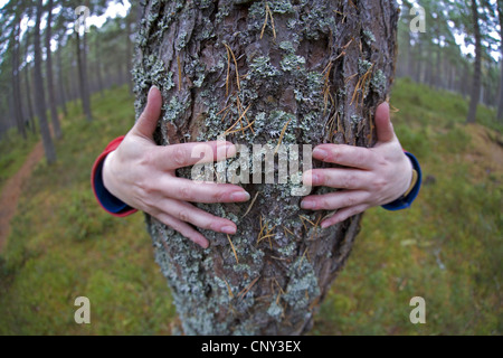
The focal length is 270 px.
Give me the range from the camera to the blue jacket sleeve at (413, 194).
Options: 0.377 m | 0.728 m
0.377 m
